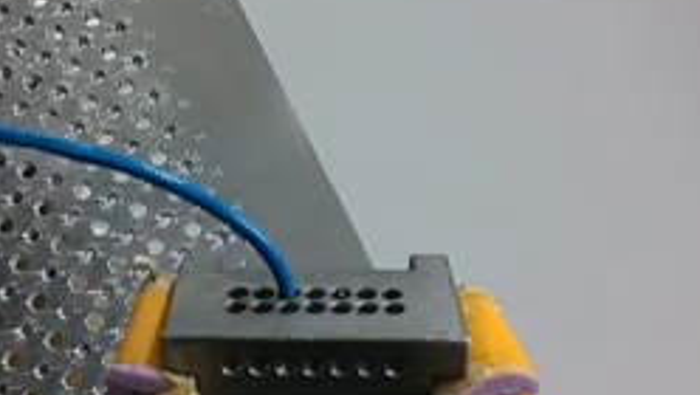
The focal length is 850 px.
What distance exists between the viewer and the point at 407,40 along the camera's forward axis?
1.156 meters

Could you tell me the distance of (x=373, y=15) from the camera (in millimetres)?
1153

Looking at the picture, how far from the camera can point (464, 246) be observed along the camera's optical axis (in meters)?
1.113

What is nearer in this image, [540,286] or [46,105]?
[46,105]

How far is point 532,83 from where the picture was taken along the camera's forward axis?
1181 millimetres

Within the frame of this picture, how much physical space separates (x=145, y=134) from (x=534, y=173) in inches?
32.09

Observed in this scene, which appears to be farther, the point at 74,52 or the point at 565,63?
the point at 565,63

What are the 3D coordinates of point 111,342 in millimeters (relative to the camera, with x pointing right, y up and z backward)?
(-112, -68, -395)

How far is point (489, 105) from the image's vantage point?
1.160 m

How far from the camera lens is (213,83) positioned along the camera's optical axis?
1.406ft

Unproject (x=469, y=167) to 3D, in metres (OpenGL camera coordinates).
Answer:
(0.159, 0.039, -1.135)

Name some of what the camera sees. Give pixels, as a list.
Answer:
- connector (314, 328)

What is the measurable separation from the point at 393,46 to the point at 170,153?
2.523 feet

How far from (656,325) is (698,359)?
2.73 inches

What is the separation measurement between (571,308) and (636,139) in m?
0.260

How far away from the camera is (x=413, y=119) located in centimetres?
113.5

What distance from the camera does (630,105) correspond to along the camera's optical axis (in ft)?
3.956

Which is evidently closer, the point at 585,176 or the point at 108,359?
the point at 108,359
